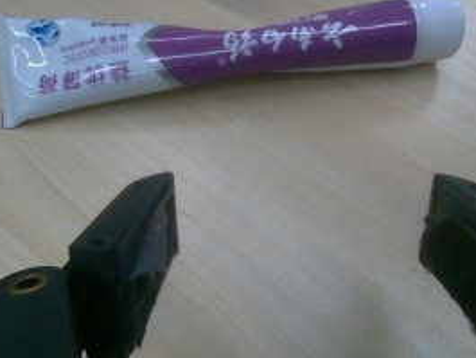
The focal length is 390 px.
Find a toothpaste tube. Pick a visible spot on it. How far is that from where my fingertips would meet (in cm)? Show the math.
Where the fingertips would meet: at (296, 193), depth ≈ 11.2 cm
Toothpaste tube: at (76, 63), depth ≈ 15.6 cm
Ahead = object depth - fingertip depth = 15.6 - 11.2 = 4.4 cm
Right of the fingertips ≈ -8.5 cm
Down from the fingertips ≈ -4.9 cm
Distance = √(ahead² + right² + down²) = √(4.4² + (-8.5)² + (-4.9)²) = 10.8 cm
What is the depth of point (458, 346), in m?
0.12
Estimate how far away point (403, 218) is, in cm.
14.5
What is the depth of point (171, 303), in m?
0.13
